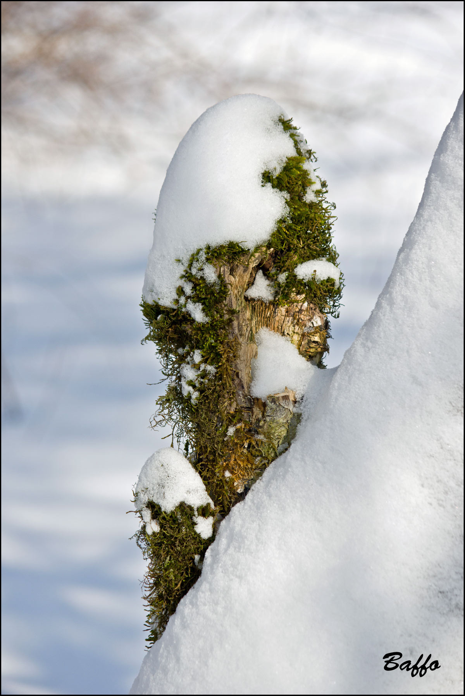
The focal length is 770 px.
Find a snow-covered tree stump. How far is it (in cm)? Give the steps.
Pixel: (231, 316)
Edges: (156, 637), (264, 99)
Span in pixels = sqrt((264 - 156)^2 + (637 - 99)^2) = 549 px
Actual span: about 35.0 cm
Distance from the camera = focal length * actual span / span in pixels = 770 * 35.0 / 549 = 49.1 cm
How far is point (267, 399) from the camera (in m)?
0.48
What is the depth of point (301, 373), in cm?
48.9
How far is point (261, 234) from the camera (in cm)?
48.8
